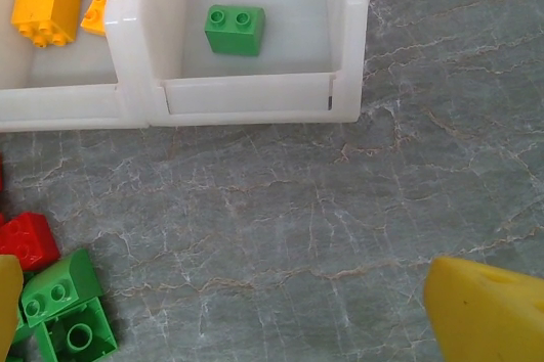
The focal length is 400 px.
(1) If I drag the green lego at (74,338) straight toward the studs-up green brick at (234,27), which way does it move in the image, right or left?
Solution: right
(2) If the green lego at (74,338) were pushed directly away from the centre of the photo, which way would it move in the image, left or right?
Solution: left
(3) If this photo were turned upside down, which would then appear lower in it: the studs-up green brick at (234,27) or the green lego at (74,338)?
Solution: the studs-up green brick
